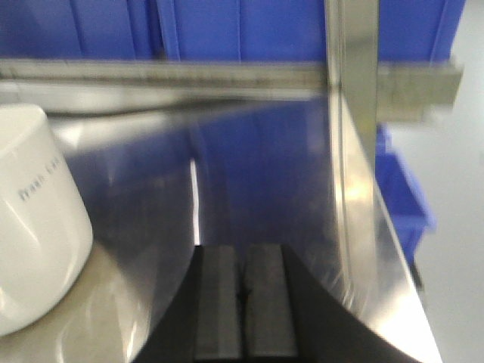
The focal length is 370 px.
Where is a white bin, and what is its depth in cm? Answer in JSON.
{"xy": [34, 228], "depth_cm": 23.2}
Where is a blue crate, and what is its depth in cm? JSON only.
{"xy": [401, 197], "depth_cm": 98.7}
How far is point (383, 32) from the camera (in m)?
0.509
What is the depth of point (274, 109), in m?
0.488
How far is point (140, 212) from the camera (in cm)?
32.9
